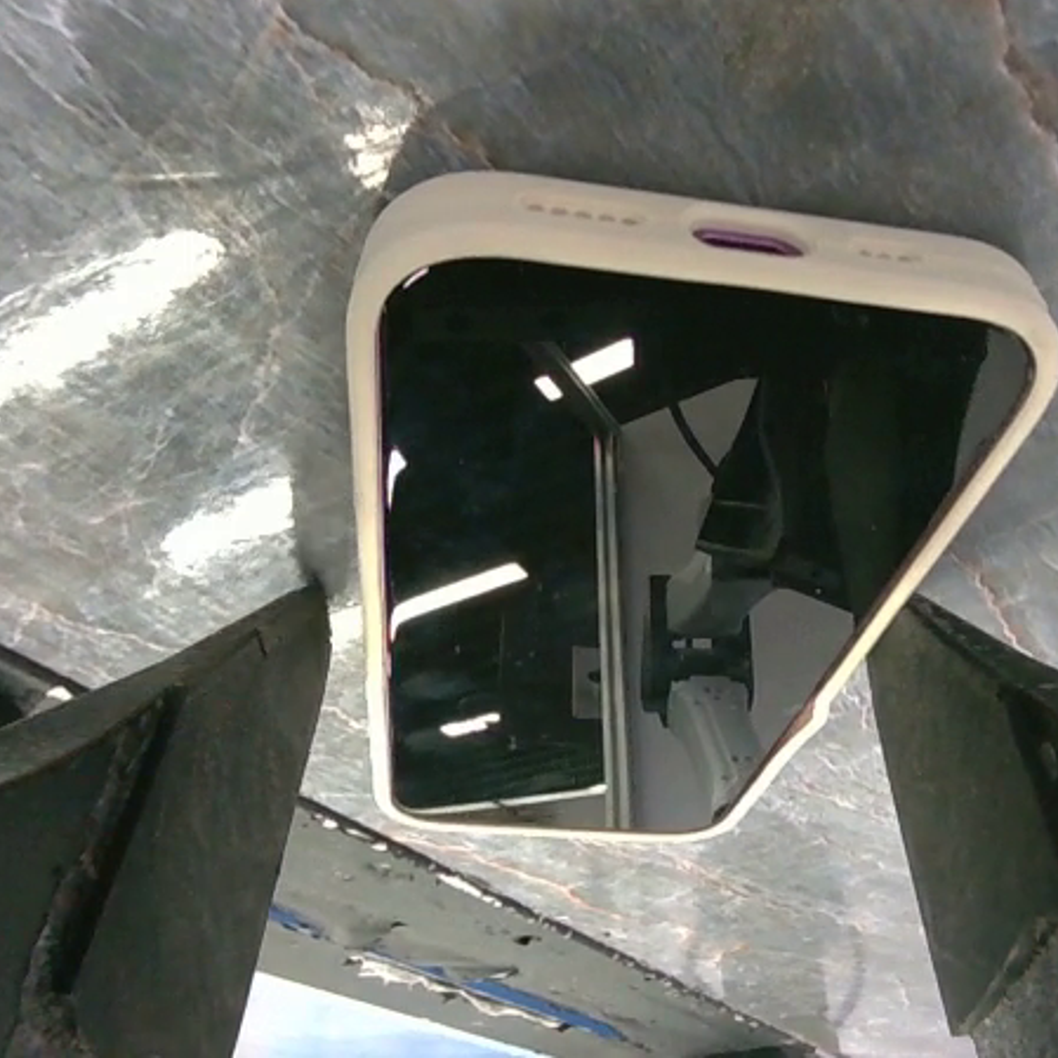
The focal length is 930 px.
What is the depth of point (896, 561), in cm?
12.4
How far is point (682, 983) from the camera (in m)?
0.357
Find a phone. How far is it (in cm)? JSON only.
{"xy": [675, 439], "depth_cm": 10.6}
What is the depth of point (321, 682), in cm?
15.0
